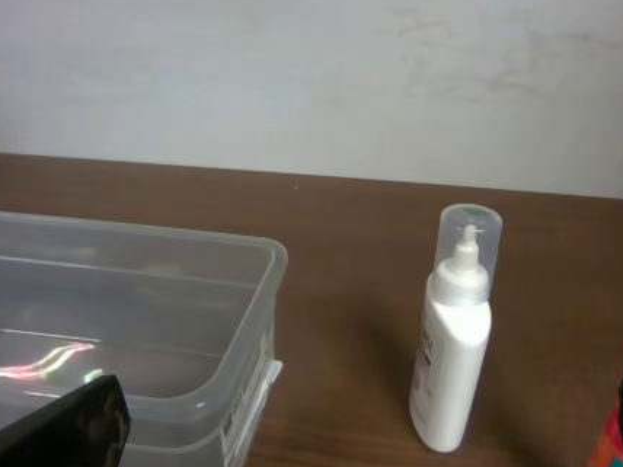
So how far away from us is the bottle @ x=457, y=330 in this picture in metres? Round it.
around 0.23 m
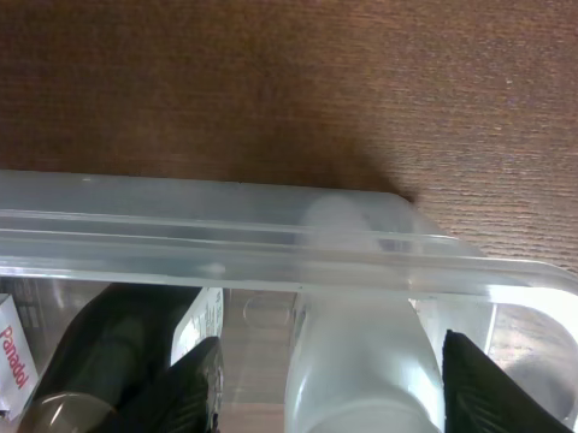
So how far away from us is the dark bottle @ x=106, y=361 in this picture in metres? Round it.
around 0.10 m
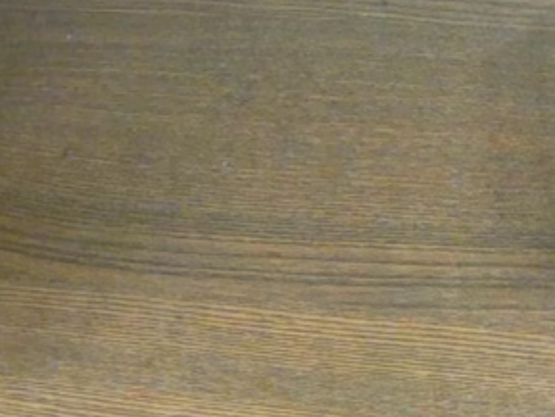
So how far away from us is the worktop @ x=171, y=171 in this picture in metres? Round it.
around 0.34 m
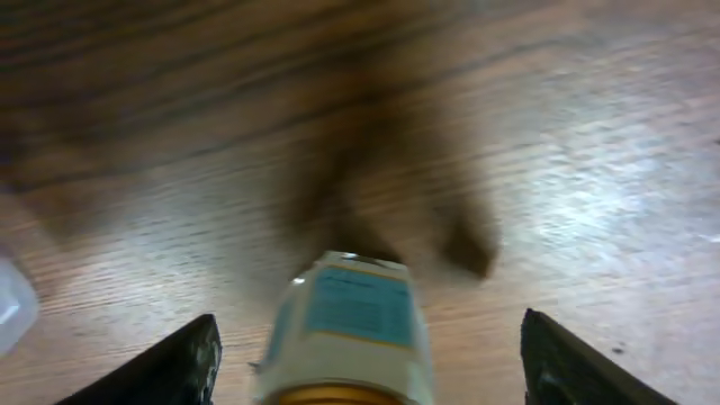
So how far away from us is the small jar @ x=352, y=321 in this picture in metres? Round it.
around 0.08 m
